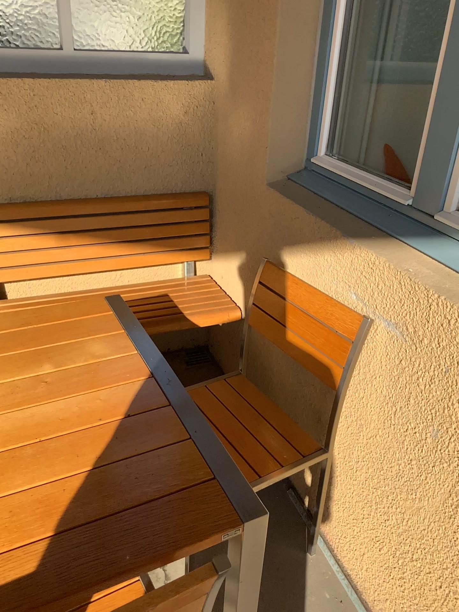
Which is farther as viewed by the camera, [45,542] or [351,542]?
[351,542]

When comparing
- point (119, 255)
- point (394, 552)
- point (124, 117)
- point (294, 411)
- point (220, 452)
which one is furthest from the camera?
point (119, 255)

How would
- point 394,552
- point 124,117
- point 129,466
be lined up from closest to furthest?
1. point 129,466
2. point 394,552
3. point 124,117

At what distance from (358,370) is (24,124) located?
1514 mm

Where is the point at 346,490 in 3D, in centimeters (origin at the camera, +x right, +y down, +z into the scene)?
(35, 55, 152)

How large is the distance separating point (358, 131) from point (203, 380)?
1262 millimetres

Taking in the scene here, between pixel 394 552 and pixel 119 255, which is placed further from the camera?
pixel 119 255

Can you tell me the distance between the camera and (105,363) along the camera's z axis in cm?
123

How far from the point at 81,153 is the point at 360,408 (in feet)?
4.79

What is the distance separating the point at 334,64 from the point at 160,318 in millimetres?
1087

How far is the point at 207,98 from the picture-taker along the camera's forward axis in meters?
2.14

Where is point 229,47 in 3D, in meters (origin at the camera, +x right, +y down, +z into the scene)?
(0.00, -0.97, 1.93)

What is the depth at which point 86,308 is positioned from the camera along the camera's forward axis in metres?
1.45

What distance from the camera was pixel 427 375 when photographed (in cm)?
112

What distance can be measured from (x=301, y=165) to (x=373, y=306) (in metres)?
0.72

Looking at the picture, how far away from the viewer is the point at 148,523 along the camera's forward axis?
0.84m

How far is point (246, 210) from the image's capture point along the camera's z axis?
1955 millimetres

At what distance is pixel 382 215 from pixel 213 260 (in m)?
1.07

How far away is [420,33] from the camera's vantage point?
187 cm

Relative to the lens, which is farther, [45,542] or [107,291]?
[107,291]

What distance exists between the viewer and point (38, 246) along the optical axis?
2074 millimetres

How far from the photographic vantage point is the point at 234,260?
2141mm

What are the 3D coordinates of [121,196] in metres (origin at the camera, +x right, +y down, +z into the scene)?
(-0.46, -0.46, 2.18)
